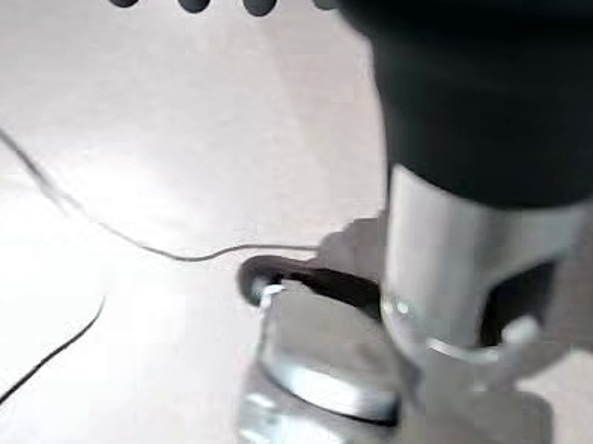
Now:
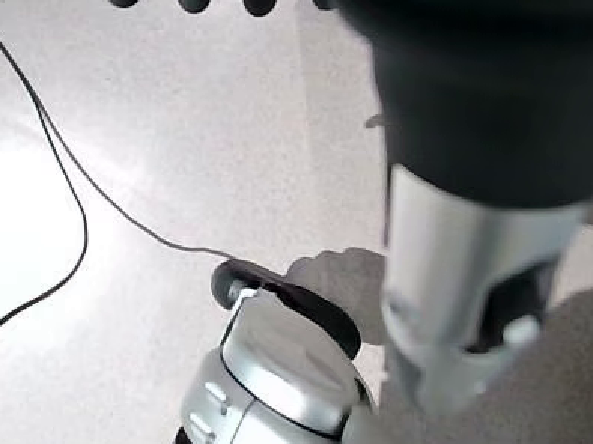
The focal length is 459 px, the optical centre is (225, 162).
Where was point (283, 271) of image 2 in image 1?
[303, 256]
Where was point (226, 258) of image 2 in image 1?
[244, 257]
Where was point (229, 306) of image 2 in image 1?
[256, 304]
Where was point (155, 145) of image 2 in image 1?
[146, 164]
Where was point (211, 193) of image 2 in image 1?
[213, 198]
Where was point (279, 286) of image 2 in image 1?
[302, 274]
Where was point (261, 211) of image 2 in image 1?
[266, 204]
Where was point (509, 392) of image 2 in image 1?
[558, 322]
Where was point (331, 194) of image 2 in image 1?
[332, 170]
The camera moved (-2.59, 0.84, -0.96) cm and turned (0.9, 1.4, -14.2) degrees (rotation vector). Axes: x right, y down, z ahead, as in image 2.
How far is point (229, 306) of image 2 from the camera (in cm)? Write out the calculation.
Match in image 1: (256, 304)
Lens distortion: small
With the camera's turn undone = (256, 304) rotated by (-0.9, -1.4, 14.2) degrees = (208, 314)
Disparity in x = 208 - 229 = -21 px
Pixels from centre = 208 - 225 = -17 px
Depth = (focal length * move right - pixels from centre * move ahead) / disparity = (459 * (-2.59) - (-17) * (-0.96)) / (-21) = (-1188.81 - 16.32) / (-21) = -1205.13 / (-21) = 57.4 cm
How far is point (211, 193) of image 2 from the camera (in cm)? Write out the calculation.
Match in image 1: (213, 198)
Lens distortion: small
With the camera's turn undone = (213, 198) rotated by (-0.9, -1.4, 14.2) degrees = (192, 200)
Disparity in x = 192 - 211 = -19 px
Pixels from centre = 192 - 225 = -33 px
Depth = (focal length * move right - pixels from centre * move ahead) / disparity = (459 * (-2.59) - (-33) * (-0.96)) / (-19) = (-1188.81 - 31.68) / (-19) = -1220.49 / (-19) = 64.2 cm
